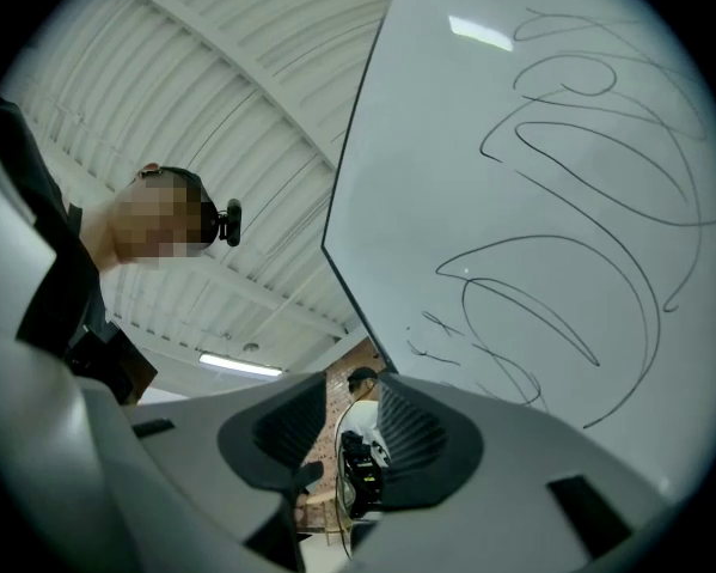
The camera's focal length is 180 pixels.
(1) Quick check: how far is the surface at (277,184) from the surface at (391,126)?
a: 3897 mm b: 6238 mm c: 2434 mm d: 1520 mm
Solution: d
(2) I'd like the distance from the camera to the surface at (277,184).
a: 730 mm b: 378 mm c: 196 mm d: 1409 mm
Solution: d
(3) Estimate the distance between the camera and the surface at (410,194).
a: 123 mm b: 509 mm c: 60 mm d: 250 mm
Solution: d
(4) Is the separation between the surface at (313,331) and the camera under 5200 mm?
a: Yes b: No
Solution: a
